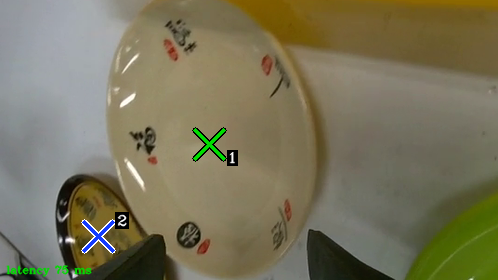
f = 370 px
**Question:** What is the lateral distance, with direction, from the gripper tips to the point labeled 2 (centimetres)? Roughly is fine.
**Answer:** 12cm left.

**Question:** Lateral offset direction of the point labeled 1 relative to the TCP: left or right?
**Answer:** Left.

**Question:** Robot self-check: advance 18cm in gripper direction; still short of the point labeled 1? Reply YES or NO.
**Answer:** NO.

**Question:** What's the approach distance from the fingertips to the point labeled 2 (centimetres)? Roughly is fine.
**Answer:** 9cm.

